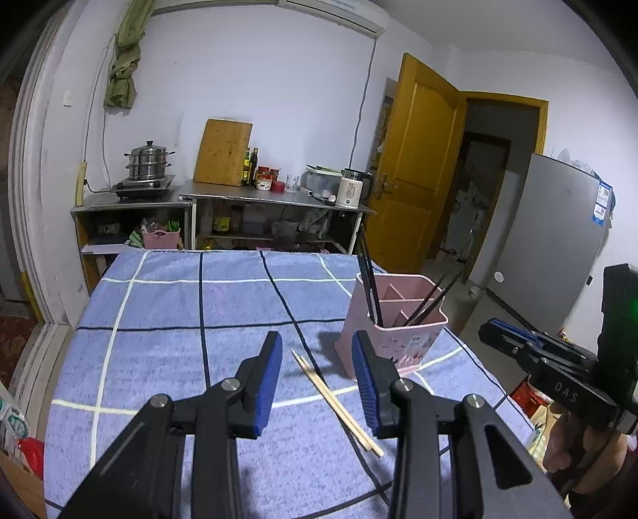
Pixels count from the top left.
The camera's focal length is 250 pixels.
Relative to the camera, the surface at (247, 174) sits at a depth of 149.6cm.
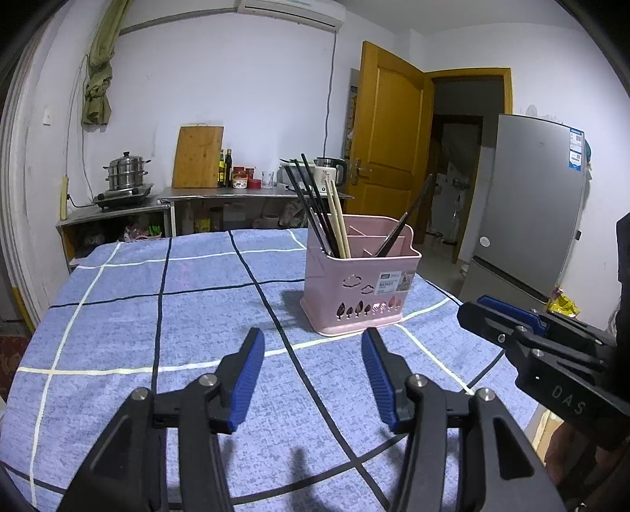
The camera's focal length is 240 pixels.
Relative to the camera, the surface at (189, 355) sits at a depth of 24.5cm.
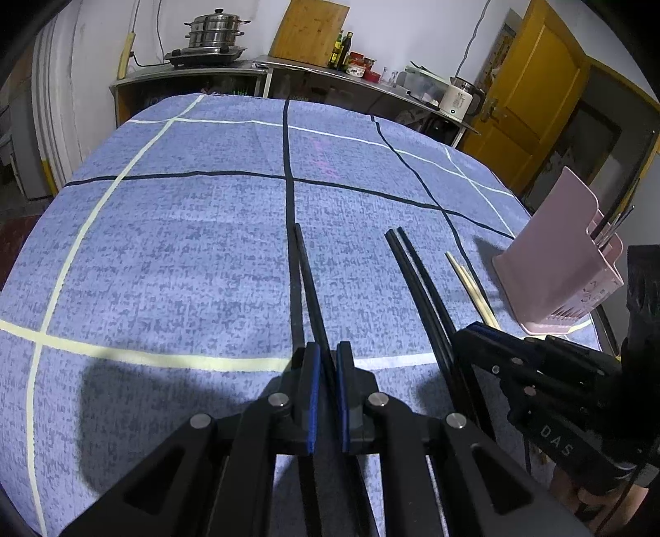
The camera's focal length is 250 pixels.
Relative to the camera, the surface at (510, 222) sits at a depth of 33.3cm.
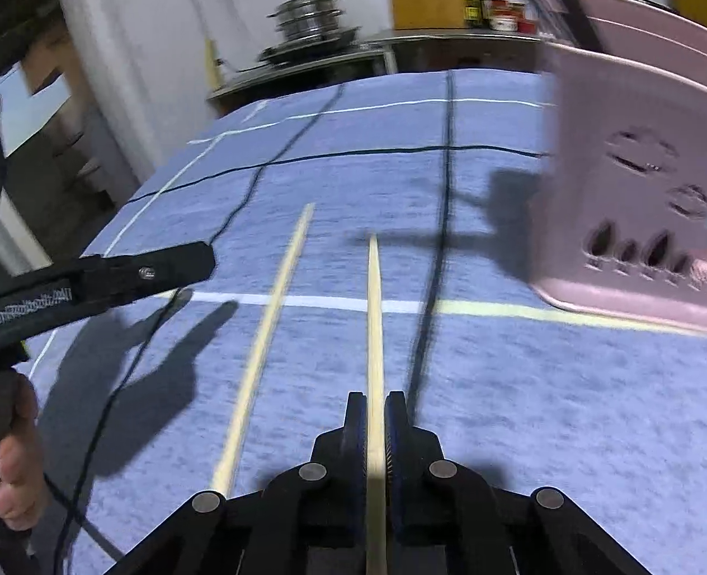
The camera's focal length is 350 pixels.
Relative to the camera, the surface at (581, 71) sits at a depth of 7.0cm.
